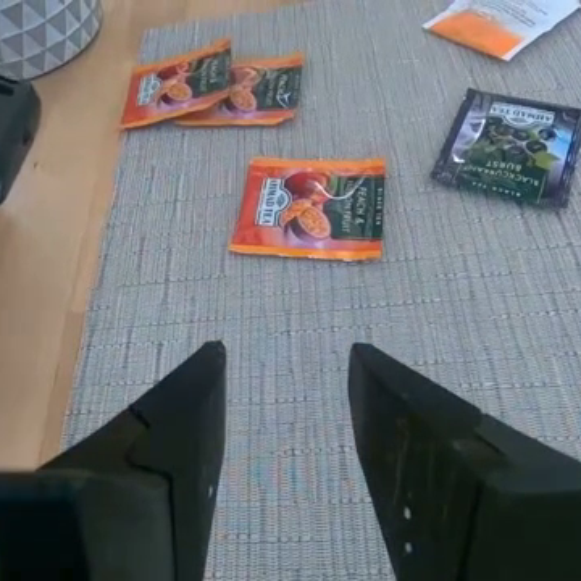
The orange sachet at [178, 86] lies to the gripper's left.
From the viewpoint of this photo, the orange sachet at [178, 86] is 35.3 centimetres away.
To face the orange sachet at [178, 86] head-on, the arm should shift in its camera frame up.
